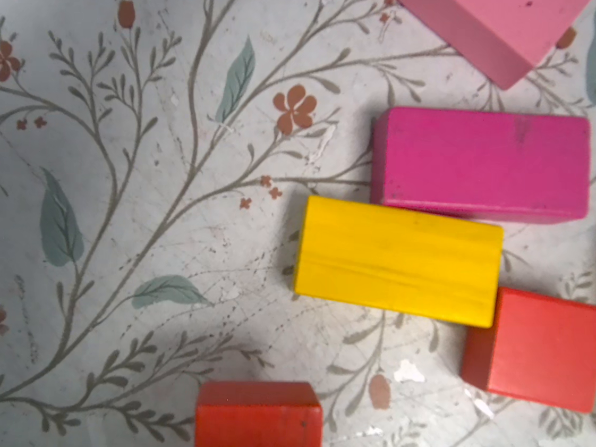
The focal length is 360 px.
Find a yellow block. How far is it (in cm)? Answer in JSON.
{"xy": [397, 259], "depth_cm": 10.6}
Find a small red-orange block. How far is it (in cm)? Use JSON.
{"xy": [538, 347], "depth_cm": 10.3}
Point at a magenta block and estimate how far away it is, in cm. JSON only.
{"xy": [482, 165], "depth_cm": 10.6}
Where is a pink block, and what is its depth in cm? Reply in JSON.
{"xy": [482, 7], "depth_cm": 10.7}
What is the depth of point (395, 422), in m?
0.117
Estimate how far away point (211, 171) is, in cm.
12.2
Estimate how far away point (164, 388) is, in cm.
12.0
